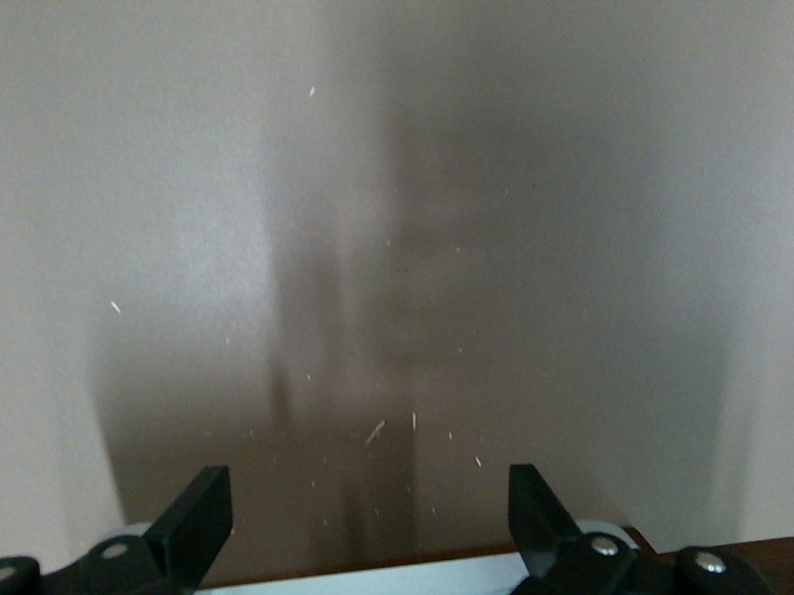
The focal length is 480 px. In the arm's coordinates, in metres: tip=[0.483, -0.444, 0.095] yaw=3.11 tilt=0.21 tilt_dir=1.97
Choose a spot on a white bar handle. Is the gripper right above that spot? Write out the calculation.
White bar handle: at (410, 577)
Going straight down, the gripper lands at: (364, 364)
Error right in the image ≈ 0.021 m
Error up in the image ≈ -0.127 m
Image right, in the arm's axes = (cos(yaw), sin(yaw)) = (cos(3.11), sin(3.11)) = (-1.000, 0.032)
Image up, in the arm's axes = (-sin(yaw), cos(yaw)) = (-0.032, -1.000)
Move = error right * image right + error up * image up = 0.021 * (-1.000, 0.032) + (-0.127) * (-0.032, -1.000) = (-0.017, 0.128) m
New position = tip + move = (0.483, -0.444) + (-0.017, 0.128) = (0.466, -0.316) m
Length of the move = sqrt((-0.017)^2 + 0.128^2) = 0.129 m
Lined up (within 0.02 m)? 0.129 >= 0.02, so no
